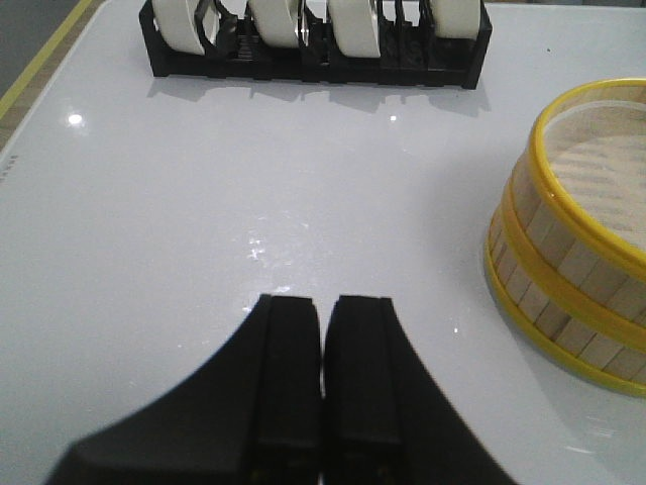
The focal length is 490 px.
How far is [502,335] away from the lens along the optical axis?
0.391 m

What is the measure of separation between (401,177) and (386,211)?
52mm

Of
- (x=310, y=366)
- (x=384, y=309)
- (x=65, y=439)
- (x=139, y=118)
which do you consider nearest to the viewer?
(x=310, y=366)

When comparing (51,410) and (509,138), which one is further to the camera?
(509,138)

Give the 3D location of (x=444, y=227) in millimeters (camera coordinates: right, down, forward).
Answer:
(113, 7, 465)

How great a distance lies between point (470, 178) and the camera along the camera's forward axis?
0.509m

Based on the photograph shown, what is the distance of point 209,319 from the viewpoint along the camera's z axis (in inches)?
15.64

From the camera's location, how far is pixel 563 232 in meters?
0.318

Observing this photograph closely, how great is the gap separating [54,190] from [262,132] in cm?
21.8

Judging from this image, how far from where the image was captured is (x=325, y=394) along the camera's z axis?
95 mm

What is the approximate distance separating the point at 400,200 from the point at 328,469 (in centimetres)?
41.9

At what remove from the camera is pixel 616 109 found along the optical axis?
37.8 centimetres

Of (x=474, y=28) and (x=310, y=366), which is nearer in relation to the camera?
(x=310, y=366)

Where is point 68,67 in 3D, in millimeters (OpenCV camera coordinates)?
(-323, -193, 630)

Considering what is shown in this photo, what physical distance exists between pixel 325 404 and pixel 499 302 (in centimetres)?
35.2

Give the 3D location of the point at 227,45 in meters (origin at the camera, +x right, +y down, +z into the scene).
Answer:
(-0.121, -0.219, 0.627)

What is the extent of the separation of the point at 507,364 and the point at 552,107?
193 mm

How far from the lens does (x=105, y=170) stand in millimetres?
509

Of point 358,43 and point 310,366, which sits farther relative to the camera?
point 358,43

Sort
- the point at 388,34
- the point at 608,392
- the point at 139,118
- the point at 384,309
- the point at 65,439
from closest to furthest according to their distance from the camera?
the point at 384,309 → the point at 65,439 → the point at 608,392 → the point at 139,118 → the point at 388,34

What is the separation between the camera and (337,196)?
48.9cm

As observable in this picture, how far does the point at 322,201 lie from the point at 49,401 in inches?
10.84

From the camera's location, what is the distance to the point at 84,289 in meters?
0.415
